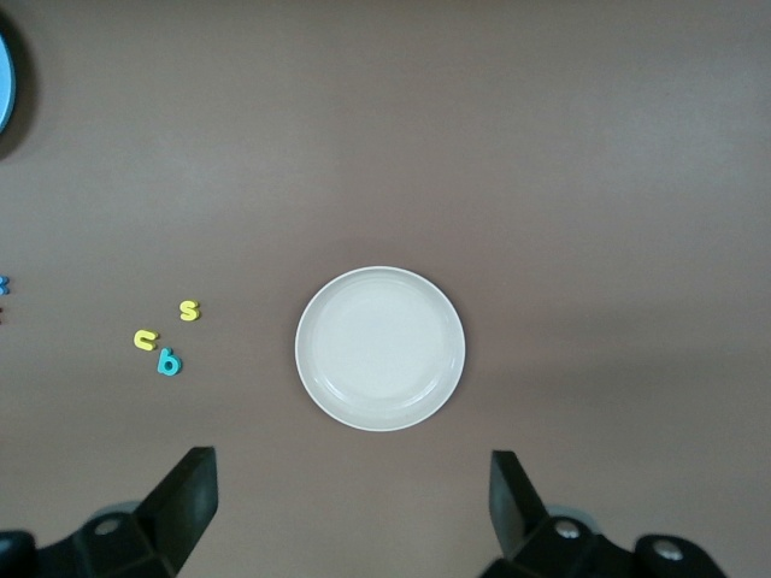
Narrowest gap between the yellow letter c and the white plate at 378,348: 6.8 in
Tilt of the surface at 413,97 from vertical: 90 degrees
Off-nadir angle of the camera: 8 degrees
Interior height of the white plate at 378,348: 0.7 in
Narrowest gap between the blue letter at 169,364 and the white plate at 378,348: 5.9 in
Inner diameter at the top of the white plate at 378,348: 7.4 in
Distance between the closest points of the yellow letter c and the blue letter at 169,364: 0.3 in
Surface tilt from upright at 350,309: 86 degrees
